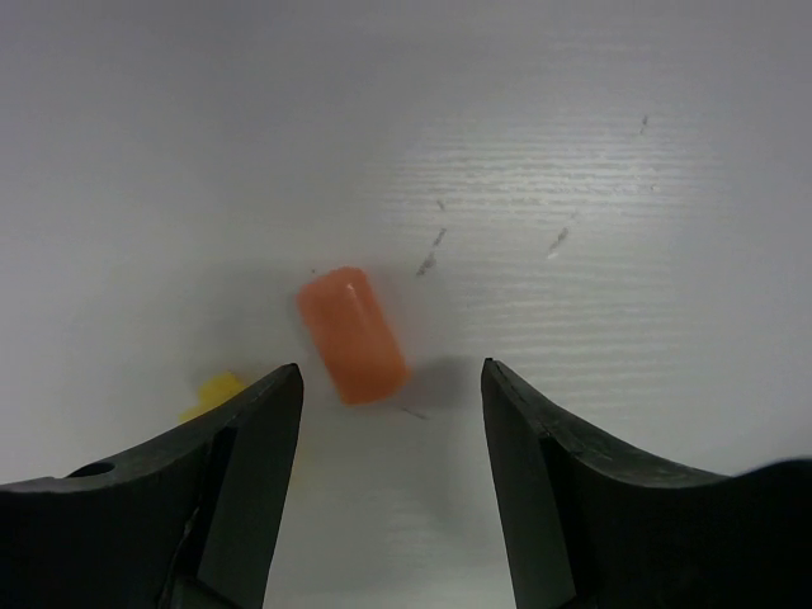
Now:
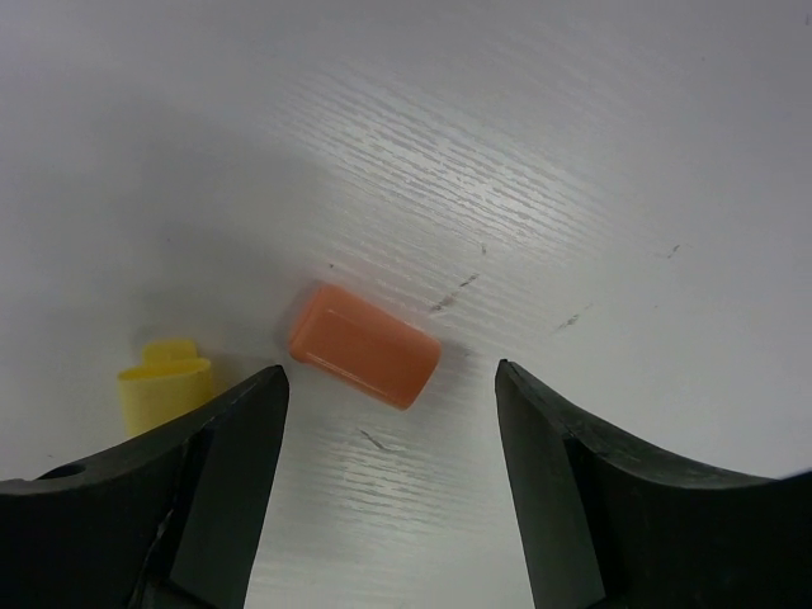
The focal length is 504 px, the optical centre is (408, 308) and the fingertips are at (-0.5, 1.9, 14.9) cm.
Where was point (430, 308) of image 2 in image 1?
[415, 274]
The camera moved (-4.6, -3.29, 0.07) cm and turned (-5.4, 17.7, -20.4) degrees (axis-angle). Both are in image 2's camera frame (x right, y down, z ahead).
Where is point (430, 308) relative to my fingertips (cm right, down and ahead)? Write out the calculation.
Same point in image 1: (415, 274)
Lens distortion: small
With the camera's turn undone = (415, 274) rotated by (5.4, -17.7, 20.4) degrees = (279, 200)
Disparity in x = 279 - 430 = -151 px
Pixels from centre = 279 - 408 = -129 px
Depth = (focal length * move right - pixels from centre * move ahead) / disparity = (504 * (-4.6) - (-129) * 0.07) / (-151) = (-2318.4 - (-9.03)) / (-151) = -2309.37 / (-151) = 15.3 cm
Right of the camera = (x - centre x) * depth / focal length = (430 - 408) * 15.3 / 504 = 0.7 cm
Down from the camera = (y - centre y) * depth / focal length = (308 - 308) * 15.3 / 504 = 0.0 cm
From the fingertips = (right, down, depth) - fingertips = (0.7, 0.0, 15.3) - (-0.5, 1.9, 14.9) = (1.2, -1.9, 0.4) cm
Between the fingers? no
